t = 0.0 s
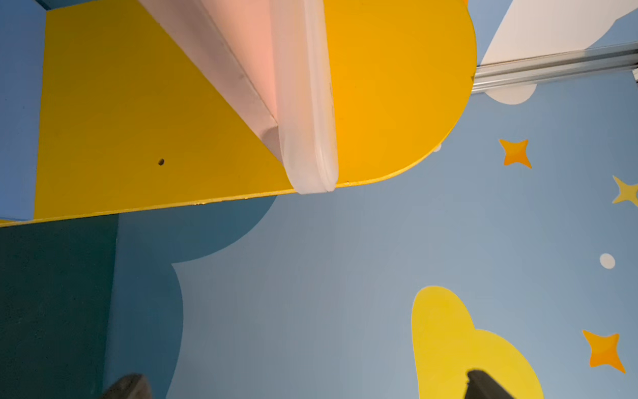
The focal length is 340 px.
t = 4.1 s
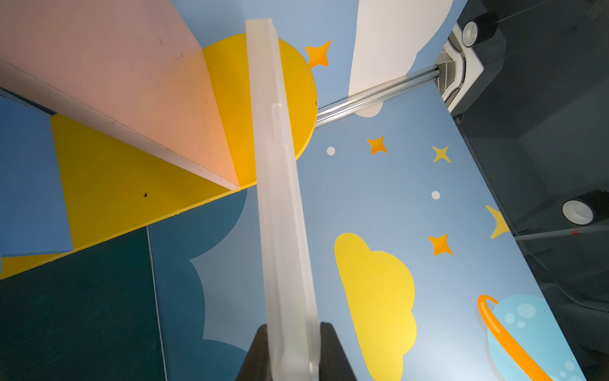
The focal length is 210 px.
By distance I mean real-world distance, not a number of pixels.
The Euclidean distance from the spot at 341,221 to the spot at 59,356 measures 61.5 cm.
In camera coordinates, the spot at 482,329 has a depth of 50.3 cm.
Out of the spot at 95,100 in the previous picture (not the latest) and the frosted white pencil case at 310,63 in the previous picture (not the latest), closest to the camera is the frosted white pencil case at 310,63 in the previous picture (not the latest).
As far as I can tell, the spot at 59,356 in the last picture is 36.4 cm from the camera.
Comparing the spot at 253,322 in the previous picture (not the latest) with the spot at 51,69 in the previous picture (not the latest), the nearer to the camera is the spot at 51,69 in the previous picture (not the latest).
